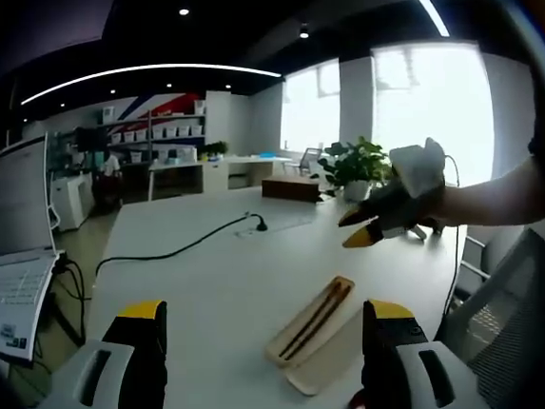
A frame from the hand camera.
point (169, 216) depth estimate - 0.8 metres
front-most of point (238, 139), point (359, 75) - point (359, 75)
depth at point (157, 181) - 4.3 metres
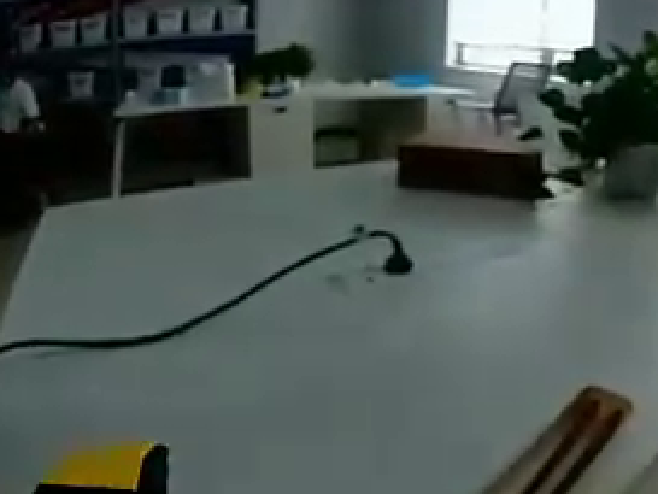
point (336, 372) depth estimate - 0.5 metres
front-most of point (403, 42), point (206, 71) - point (206, 71)
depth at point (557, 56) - 3.1 metres
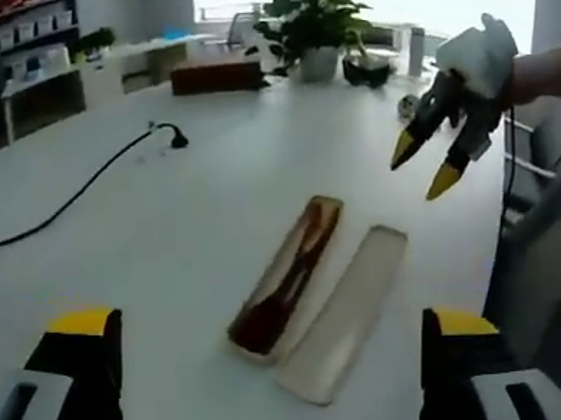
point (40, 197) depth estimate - 0.5 metres
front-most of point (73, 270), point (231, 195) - point (73, 270)
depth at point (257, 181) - 0.5 metres
